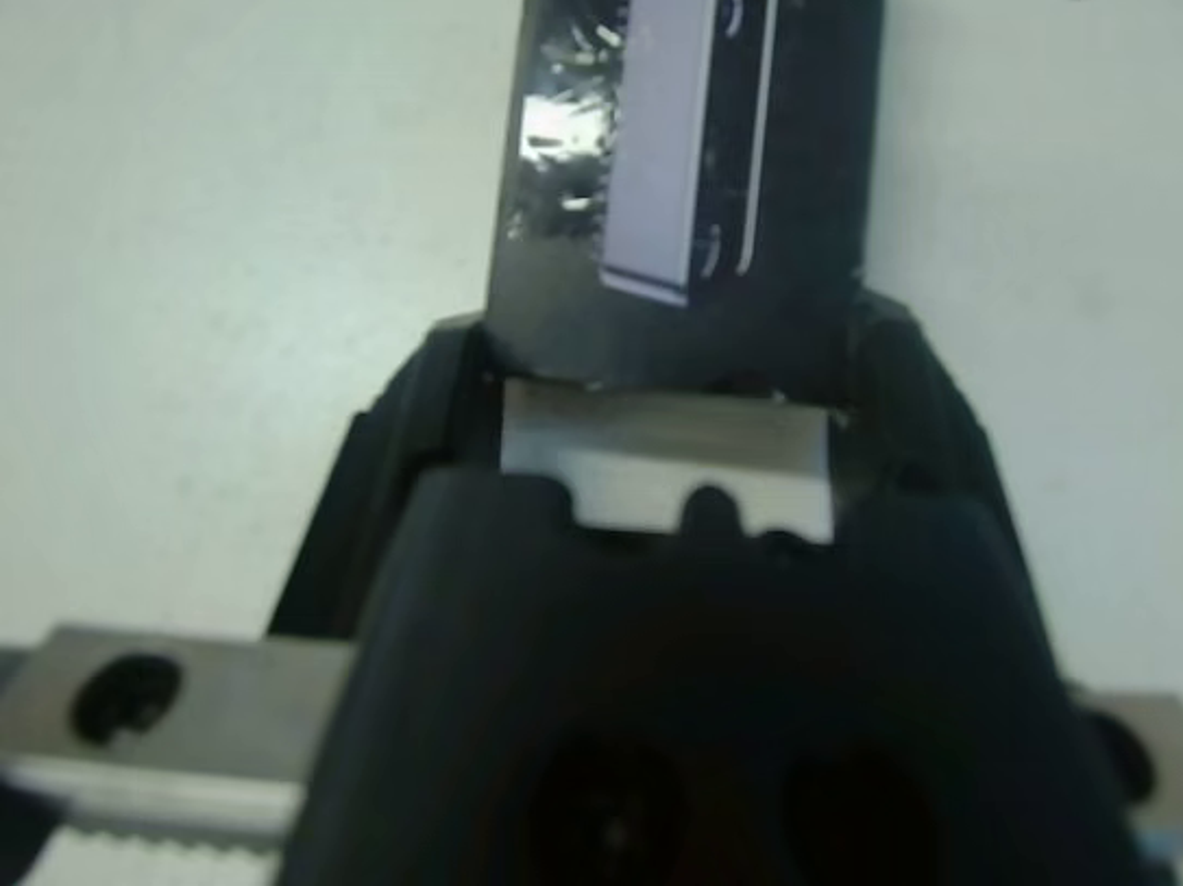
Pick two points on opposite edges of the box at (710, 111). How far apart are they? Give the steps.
True size ≈ 5.6 cm
Opposite edges: (514, 94), (872, 126)
Size in the image = √((872 - 514)² + (126 - 94)²) = 359 px
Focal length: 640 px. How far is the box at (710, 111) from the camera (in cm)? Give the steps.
Distance = focal length · true size / size in the image = 640 · 5.6 / 359 = 10.0 cm
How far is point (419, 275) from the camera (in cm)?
12.3
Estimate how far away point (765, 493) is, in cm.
11.1
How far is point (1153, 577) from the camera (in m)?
0.108
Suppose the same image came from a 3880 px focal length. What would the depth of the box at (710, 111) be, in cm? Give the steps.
Distance = focal length · true size / size in the image = 3880 · 5.6 / 359 = 60.5 cm
